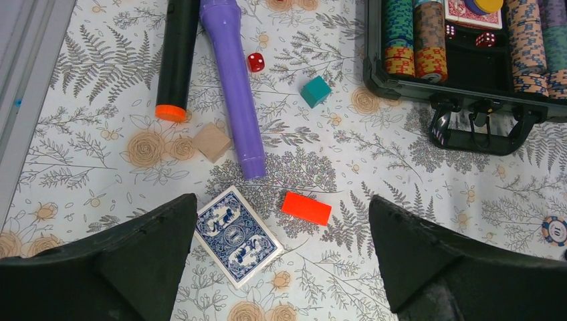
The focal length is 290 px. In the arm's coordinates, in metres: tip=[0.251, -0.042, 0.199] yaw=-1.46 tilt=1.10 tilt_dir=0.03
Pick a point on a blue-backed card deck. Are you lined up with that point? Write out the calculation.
Blue-backed card deck: at (241, 244)
Spot straight below the gripper: (257, 214)
Gap right in the image ≈ -0.017 m
Gap up in the image ≈ -0.031 m
Image right, in the arm's axes = (cos(yaw), sin(yaw)) = (cos(-1.46), sin(-1.46)) = (0.111, -0.994)
Image up, in the arm's axes = (-sin(yaw), cos(yaw)) = (0.994, 0.111)
Move = gap right × image right + gap up × image up = -0.017 × (0.111, -0.994) + (-0.031) × (0.994, 0.111) = (-0.033, 0.013) m
Target = tip + move = (0.251, -0.042) + (-0.033, 0.013) = (0.218, -0.029) m
Distance to move = √((-0.033)² + 0.013²) = 0.035 m
Lined up (within 0.02 m)? 0.035 ≥ 0.02, so no
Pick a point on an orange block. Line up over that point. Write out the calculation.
Orange block: at (301, 207)
Spot straight below the gripper: (257, 214)
Gap right in the image ≈ 0.050 m
Gap up in the image ≈ 0.008 m
Image right, in the arm's axes = (cos(yaw), sin(yaw)) = (cos(-1.46), sin(-1.46)) = (0.111, -0.994)
Image up, in the arm's axes = (-sin(yaw), cos(yaw)) = (0.994, 0.111)
Move = gap right × image right + gap up × image up = 0.050 × (0.111, -0.994) + 0.008 × (0.994, 0.111) = (0.014, -0.049) m
Target = tip + move = (0.251, -0.042) + (0.014, -0.049) = (0.265, -0.091) m
Distance to move = √(0.014² + (-0.049)²) = 0.051 m
Lined up before the move (within 0.02 m)? 0.051 ≥ 0.02, so no
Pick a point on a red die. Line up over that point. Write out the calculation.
Red die: at (257, 63)
Spot straight below the gripper: (257, 214)
Gap right in the image ≈ -0.005 m
Gap up in the image ≈ 0.182 m
Image right, in the arm's axes = (cos(yaw), sin(yaw)) = (cos(-1.46), sin(-1.46)) = (0.111, -0.994)
Image up, in the arm's axes = (-sin(yaw), cos(yaw)) = (0.994, 0.111)
Move = gap right × image right + gap up × image up = -0.005 × (0.111, -0.994) + 0.182 × (0.994, 0.111) = (0.180, 0.025) m
Target = tip + move = (0.251, -0.042) + (0.180, 0.025) = (0.431, -0.017) m
Distance to move = √(0.180² + 0.025²) = 0.182 m
Lined up before the move (within 0.02 m)? 0.182 ≥ 0.02, so no
